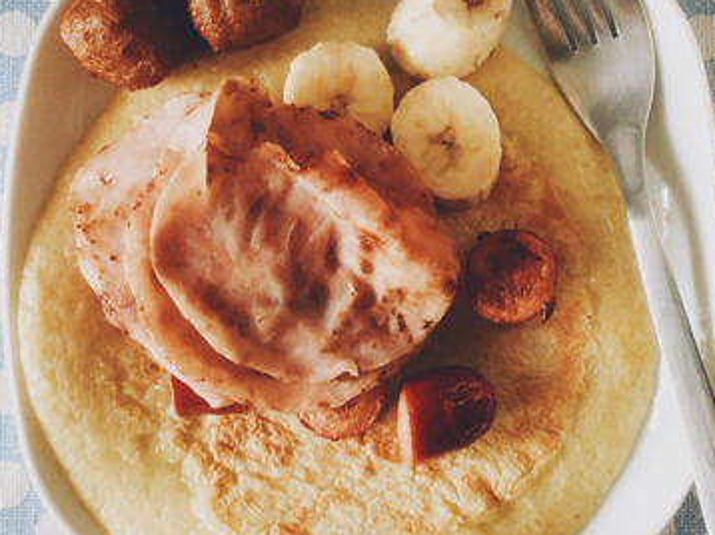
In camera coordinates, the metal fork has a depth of 10.6 inches.
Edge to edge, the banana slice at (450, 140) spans 1.2 inches.
